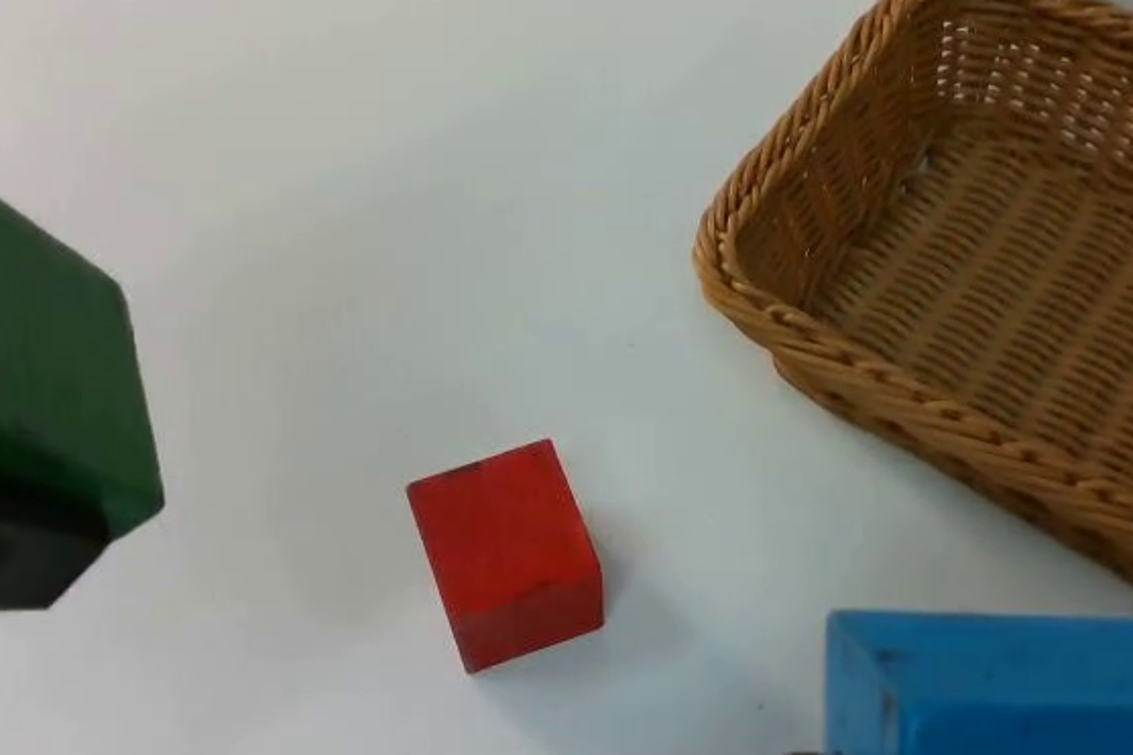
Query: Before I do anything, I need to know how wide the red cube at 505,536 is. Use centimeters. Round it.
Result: Around 5 centimeters across.
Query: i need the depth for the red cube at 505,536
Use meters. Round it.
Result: Its depth is about 0.38 meters.
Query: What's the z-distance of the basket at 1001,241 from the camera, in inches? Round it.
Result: The depth is 19 inches.
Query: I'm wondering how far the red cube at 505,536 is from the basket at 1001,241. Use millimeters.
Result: That's roughly 232 millimeters.
